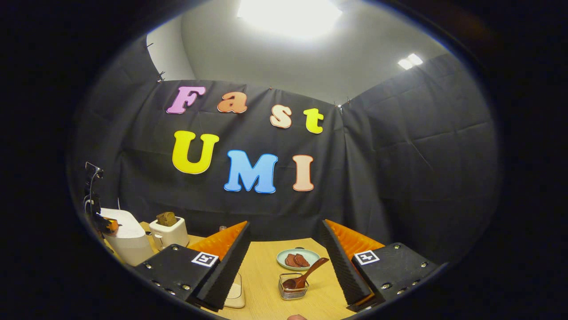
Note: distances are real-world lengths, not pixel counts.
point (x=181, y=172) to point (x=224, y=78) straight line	107.9 inches
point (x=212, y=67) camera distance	79.2 inches
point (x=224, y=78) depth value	92.4 inches
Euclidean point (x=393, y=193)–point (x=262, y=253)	35.1 inches
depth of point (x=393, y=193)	27.5 inches
